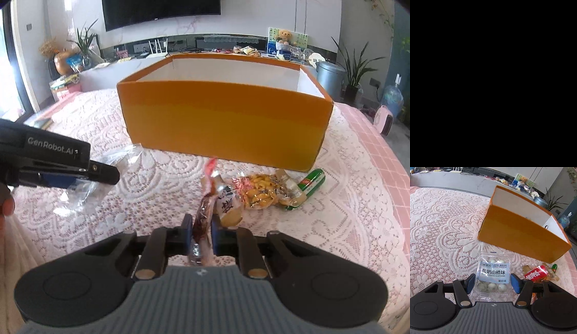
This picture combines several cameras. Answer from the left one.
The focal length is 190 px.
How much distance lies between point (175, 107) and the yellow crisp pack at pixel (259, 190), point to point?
~151 millimetres
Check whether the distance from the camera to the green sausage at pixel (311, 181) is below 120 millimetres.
Nope
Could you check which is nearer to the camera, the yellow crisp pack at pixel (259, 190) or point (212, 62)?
The yellow crisp pack at pixel (259, 190)
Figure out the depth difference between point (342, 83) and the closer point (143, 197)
~889 millimetres
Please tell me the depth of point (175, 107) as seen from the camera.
~246 millimetres
